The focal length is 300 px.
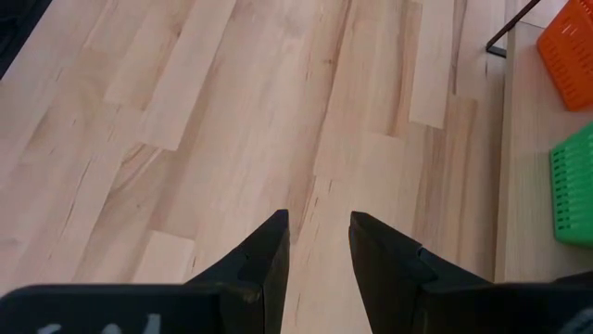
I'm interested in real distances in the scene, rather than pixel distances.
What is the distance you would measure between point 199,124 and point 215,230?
0.111 m

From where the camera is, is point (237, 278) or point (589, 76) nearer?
point (237, 278)

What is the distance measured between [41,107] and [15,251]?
0.141 meters

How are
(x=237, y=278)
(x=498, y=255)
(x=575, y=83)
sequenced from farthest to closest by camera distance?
(x=575, y=83) → (x=498, y=255) → (x=237, y=278)

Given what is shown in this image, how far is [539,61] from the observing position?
325 mm

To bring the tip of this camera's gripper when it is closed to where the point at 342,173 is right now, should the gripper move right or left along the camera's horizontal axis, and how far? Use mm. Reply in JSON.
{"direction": "right", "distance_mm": 38}

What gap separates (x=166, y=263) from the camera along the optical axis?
269mm

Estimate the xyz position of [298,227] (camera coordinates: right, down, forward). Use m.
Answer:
(0.003, 0.057, 0.291)

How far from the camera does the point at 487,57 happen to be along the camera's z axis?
14.92 inches

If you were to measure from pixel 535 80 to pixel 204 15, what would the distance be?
0.376 m

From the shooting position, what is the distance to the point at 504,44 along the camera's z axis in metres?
0.383

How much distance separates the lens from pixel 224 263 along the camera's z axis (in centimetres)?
6.6

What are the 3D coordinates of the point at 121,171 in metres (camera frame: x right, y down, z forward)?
(-0.168, 0.002, 0.289)

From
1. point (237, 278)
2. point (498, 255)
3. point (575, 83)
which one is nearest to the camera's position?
point (237, 278)

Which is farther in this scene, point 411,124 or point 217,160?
point 411,124

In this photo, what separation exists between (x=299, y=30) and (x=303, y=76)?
2.55 inches

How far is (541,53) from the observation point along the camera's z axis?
322mm

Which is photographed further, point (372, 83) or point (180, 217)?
point (372, 83)

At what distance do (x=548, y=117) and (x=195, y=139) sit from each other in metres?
0.363

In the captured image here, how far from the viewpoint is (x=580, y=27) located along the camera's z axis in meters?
0.278

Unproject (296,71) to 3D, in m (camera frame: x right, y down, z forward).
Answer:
(0.001, -0.111, 0.342)

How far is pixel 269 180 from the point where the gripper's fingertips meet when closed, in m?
0.196

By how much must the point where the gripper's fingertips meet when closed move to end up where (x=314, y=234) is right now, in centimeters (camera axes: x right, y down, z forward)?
(0.8, 4.5, 18.2)

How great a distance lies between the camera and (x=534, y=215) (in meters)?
0.271

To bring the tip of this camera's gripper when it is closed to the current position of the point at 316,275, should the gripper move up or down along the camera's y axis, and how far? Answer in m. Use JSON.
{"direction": "down", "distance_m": 0.081}

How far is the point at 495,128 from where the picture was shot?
1.145 feet
